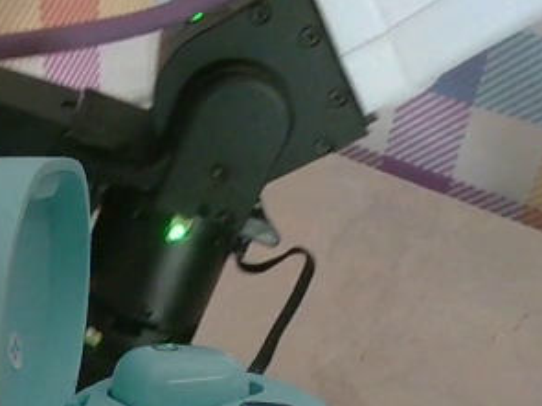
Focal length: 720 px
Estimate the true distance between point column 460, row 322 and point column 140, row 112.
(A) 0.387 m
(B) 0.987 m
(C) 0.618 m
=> (A)
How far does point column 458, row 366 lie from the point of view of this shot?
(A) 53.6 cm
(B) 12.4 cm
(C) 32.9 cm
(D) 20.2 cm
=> (A)
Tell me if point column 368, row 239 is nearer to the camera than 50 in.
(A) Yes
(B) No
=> (A)
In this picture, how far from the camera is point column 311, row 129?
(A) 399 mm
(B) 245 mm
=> (B)
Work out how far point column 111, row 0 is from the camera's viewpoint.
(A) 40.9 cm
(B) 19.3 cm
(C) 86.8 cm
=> (C)
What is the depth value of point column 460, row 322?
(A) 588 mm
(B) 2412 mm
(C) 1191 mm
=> (A)
